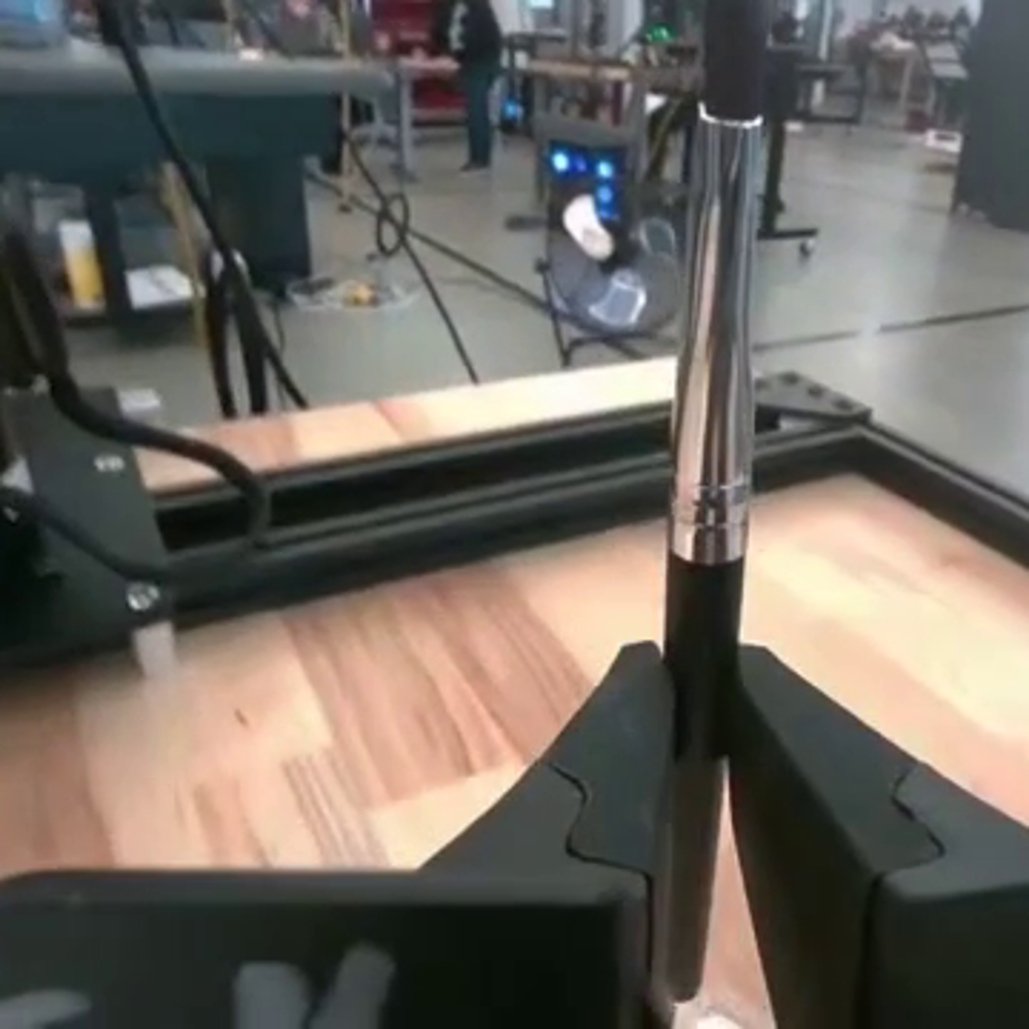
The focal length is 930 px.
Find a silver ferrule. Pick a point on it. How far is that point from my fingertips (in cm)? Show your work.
Where the fingertips would meet: at (700, 675), depth ≈ 10.9 cm
Silver ferrule: at (716, 413), depth ≈ 8.9 cm
Ahead = object depth - fingertip depth = 8.9 - 10.9 = -2.0 cm
Right of the fingertips ≈ 0.0 cm
Down from the fingertips ≈ -2.8 cm
Total distance = √(ahead² + right² + down²) = √((-2.0)² + 0.0² + (-2.8)²) = 3.4 cm
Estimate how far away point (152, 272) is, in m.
3.037
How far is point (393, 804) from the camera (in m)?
0.242
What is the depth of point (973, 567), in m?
0.363
